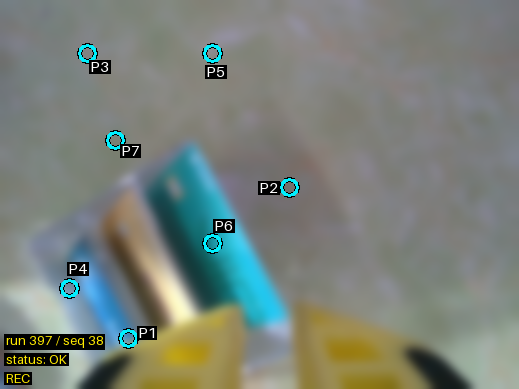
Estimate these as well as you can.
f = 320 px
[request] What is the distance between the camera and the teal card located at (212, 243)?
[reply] It's 14.6 cm away.
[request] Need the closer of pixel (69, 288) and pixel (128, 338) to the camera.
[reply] Pixel (128, 338), it seems.
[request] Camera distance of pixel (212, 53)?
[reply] It's about 20.9 cm away.
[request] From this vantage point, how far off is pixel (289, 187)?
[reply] 20.2 cm, roughly.
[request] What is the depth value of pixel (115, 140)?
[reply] Somewhere near 20.6 cm.
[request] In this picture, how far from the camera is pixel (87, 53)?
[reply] Estimated at 21.0 cm.
